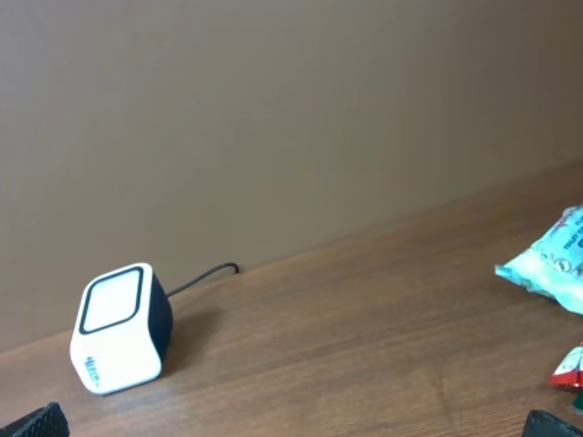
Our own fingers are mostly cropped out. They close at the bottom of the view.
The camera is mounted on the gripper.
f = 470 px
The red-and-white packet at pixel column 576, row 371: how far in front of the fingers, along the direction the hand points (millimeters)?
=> 166
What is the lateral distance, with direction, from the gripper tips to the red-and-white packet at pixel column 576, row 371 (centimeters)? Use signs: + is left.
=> -17.6
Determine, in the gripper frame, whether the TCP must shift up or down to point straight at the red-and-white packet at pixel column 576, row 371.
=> down
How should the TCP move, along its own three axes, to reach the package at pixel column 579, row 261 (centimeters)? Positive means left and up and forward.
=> (-22.5, -8.4, 26.6)
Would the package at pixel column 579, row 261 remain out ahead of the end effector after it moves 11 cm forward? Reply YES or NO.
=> YES
